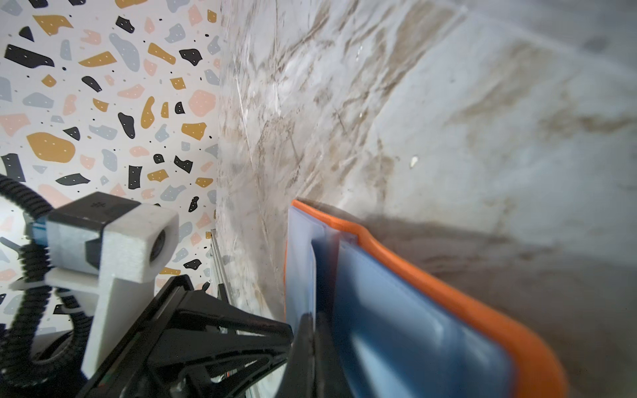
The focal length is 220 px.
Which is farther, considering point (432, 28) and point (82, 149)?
point (82, 149)

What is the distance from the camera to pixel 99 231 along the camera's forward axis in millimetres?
104

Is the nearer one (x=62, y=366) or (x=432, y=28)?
(x=432, y=28)

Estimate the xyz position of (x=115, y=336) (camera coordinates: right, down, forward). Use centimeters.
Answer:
(-11.5, 7.5, 12.9)

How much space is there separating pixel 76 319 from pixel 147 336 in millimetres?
40

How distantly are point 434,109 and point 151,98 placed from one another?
1.977ft

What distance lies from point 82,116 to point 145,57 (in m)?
0.167

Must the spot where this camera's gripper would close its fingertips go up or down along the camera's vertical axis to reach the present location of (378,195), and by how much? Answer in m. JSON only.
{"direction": "up", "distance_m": 0.051}

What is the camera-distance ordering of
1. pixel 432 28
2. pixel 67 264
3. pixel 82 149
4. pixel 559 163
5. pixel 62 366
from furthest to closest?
pixel 82 149
pixel 62 366
pixel 67 264
pixel 432 28
pixel 559 163

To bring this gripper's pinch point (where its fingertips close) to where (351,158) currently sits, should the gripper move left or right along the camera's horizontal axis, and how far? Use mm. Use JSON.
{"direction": "right", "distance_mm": 19}

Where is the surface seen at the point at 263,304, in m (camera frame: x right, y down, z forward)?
(-0.054, 0.106, 0.235)

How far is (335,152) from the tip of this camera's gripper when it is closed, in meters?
0.079

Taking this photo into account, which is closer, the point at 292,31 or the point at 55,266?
the point at 55,266

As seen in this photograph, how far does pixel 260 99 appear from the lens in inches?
9.32

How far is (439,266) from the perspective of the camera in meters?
0.073

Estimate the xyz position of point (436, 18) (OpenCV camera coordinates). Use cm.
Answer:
(4.0, -5.5, 7.4)

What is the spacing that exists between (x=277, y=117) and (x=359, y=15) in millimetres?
106

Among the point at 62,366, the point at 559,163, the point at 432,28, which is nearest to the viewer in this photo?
the point at 559,163

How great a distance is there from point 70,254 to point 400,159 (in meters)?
0.156

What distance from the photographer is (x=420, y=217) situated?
79 millimetres

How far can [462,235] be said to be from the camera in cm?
6.7

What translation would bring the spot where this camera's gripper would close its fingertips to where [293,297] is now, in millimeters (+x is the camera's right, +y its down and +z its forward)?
(-14, 15, 61)

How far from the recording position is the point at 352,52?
0.360 ft

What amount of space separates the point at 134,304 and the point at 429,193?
0.577ft

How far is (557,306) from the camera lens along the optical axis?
5.0 cm

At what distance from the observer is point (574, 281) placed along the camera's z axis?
0.048 m

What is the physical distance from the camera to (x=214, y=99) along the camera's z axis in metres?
0.545
